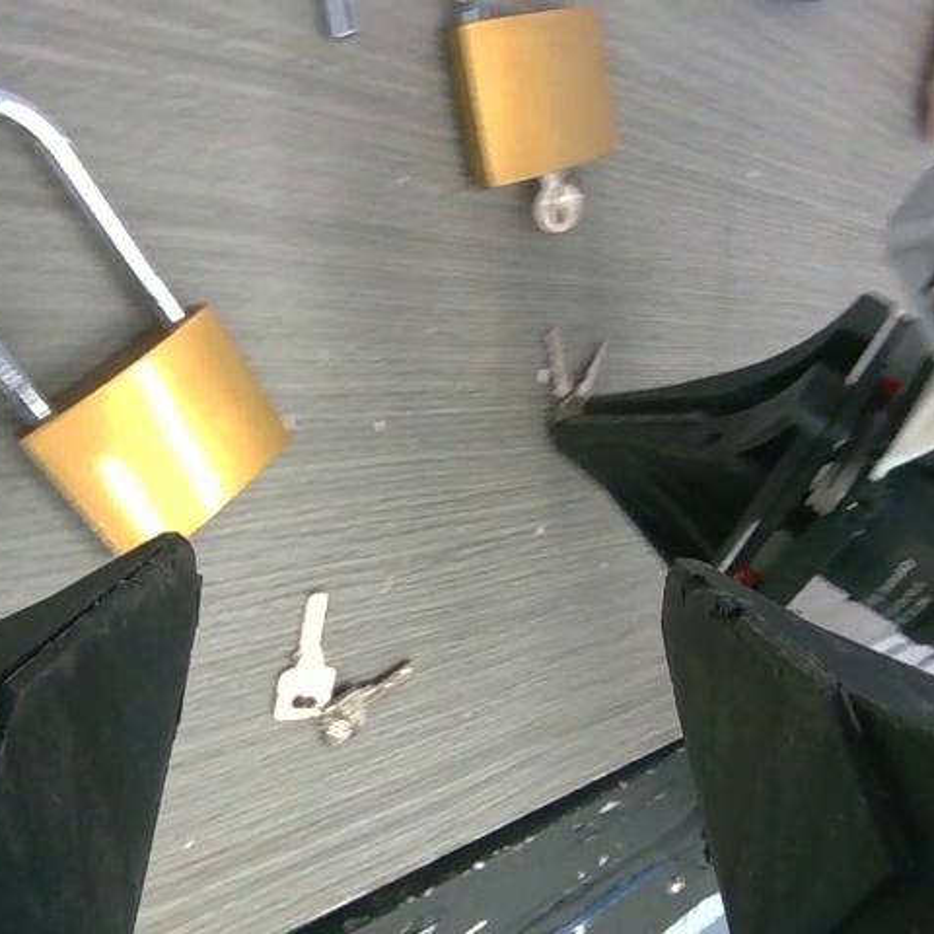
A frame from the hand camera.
The answer for where the padlock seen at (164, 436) is vertically in the image relative to the key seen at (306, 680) is up.
From the camera's view, relative to the key, the padlock is on the left.
